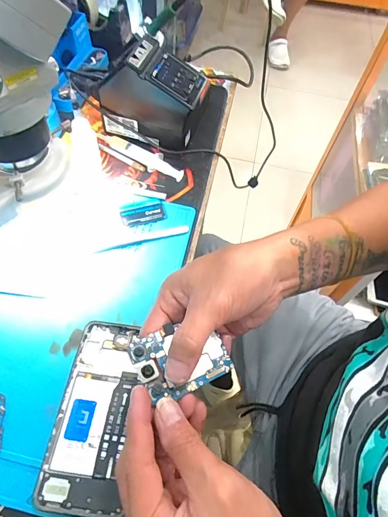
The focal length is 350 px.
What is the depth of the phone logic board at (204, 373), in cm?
24.7
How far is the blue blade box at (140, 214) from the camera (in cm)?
43.8
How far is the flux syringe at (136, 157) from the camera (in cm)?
48.6
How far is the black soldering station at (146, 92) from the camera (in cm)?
47.4
